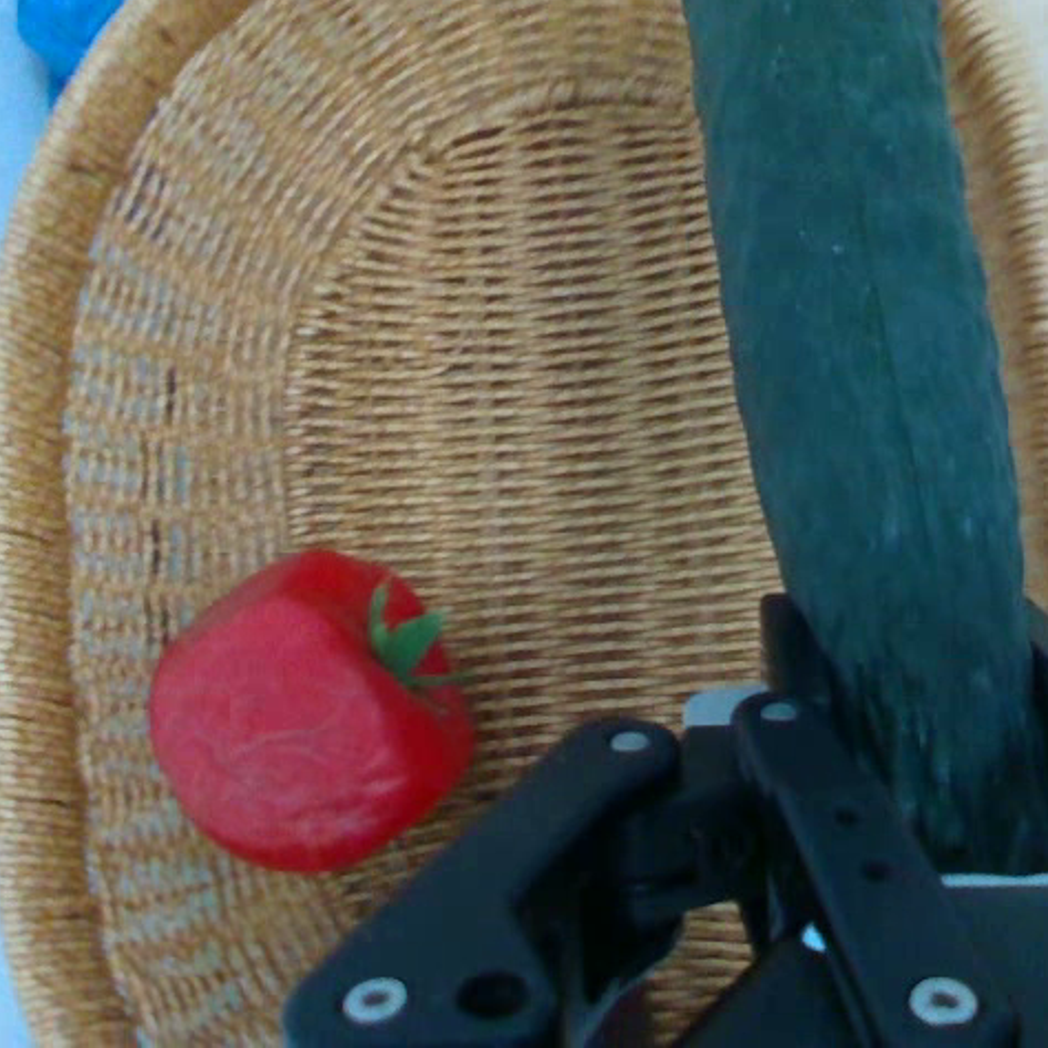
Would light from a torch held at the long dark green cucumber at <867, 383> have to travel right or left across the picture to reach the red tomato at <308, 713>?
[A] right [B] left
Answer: [B]
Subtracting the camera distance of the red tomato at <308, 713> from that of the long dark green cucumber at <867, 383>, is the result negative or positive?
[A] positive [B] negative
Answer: [B]
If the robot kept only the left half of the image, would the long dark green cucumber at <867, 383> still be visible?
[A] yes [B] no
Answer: [B]
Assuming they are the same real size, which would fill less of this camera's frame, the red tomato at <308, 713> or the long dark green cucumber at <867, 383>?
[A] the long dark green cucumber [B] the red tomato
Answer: [B]
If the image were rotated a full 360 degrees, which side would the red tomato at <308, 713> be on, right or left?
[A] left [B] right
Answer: [A]
